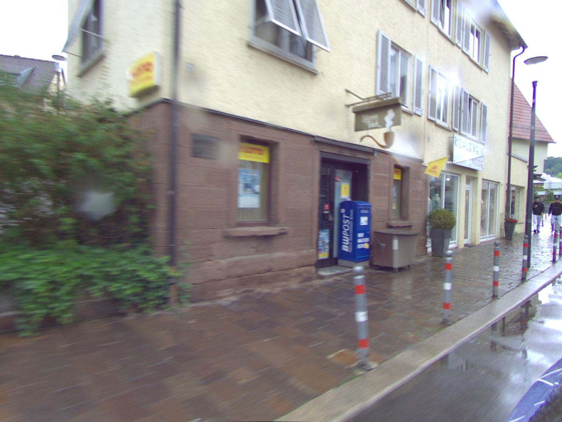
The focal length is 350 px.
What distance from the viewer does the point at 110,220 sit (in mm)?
4616

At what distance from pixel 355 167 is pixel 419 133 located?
9.10 ft

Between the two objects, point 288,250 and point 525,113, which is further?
point 525,113

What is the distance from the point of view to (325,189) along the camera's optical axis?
7.73m

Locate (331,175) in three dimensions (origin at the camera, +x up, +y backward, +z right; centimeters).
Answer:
(73, -739, 107)

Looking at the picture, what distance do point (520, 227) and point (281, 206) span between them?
16.4 m

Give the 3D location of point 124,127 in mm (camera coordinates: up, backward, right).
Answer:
(994, -4267, -1948)

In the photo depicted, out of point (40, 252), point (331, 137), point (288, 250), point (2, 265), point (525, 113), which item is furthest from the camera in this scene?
point (525, 113)

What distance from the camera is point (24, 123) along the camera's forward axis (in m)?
3.54

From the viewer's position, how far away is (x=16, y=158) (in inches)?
139

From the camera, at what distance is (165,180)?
4.39 meters

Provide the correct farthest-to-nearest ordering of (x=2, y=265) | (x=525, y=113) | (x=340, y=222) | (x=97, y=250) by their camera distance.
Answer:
(x=525, y=113) → (x=340, y=222) → (x=97, y=250) → (x=2, y=265)

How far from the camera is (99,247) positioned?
13.7 feet

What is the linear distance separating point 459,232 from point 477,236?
1794 millimetres

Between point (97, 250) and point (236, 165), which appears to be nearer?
point (97, 250)

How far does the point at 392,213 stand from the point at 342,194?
2307mm

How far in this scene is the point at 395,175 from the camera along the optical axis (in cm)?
912

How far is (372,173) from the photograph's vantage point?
7.88 metres

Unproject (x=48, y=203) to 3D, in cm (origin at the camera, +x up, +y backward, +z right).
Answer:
(9, -427, -291)

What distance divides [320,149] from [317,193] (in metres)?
1.46

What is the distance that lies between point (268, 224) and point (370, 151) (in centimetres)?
322

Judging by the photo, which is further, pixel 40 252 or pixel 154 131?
pixel 154 131

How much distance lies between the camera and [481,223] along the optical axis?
49.6ft
